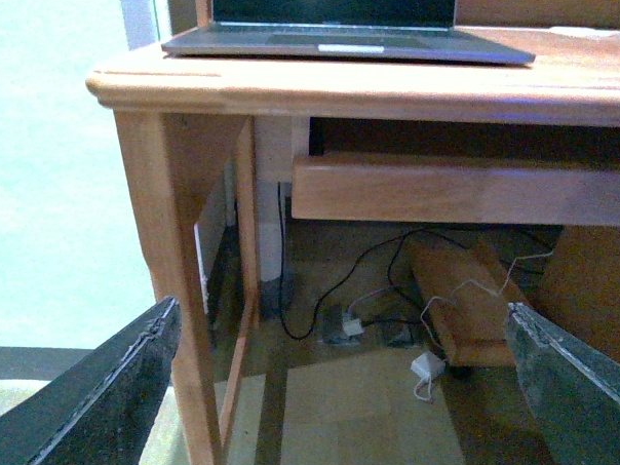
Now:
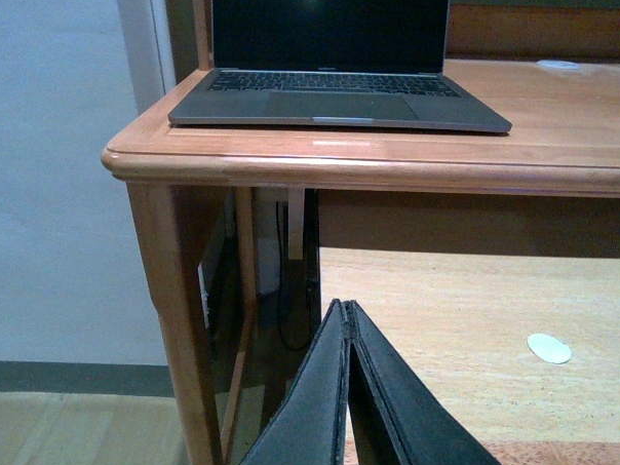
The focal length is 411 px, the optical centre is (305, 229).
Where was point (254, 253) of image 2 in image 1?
[255, 236]
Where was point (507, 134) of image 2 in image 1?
[529, 67]
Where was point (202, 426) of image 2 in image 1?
[199, 402]
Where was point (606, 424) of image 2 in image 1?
out of view
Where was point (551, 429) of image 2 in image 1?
hidden
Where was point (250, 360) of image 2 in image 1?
[251, 349]
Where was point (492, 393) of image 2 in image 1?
hidden
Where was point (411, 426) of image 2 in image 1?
on the gripper
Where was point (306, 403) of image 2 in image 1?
on the gripper
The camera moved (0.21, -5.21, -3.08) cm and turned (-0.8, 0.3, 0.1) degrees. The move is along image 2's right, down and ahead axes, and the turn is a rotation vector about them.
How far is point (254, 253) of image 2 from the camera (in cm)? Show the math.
Same point in image 1: (255, 236)
Lens distortion: small
With the camera's turn undone = (255, 236) rotated by (0.8, -0.3, -0.1) degrees = (253, 230)
Parallax in y = 230 − 253 = -23 px
Pixels from centre = 230 − 229 = 1 px
Depth = (focal length × move down − pixels from centre × move ahead) ÷ parallax = (411 × (-5.21) − 1 × (-3.08)) ÷ (-23) = (-2141.31 − (-3.08)) ÷ (-23) = -2138.23 ÷ (-23) = 93.0 cm
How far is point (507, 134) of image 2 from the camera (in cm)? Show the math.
Same point in image 1: (529, 67)
Lens distortion: small
With the camera's turn undone = (529, 67) rotated by (0.8, -0.3, -0.1) degrees = (527, 60)
Parallax in y = 60 − 134 = -74 px
Pixels from centre = 60 − 229 = -169 px
Depth = (focal length × move down − pixels from centre × move ahead) ÷ parallax = (411 × (-5.21) − (-169) × (-3.08)) ÷ (-74) = (-2141.31 − 520.52) ÷ (-74) = -2661.83 ÷ (-74) = 36.0 cm
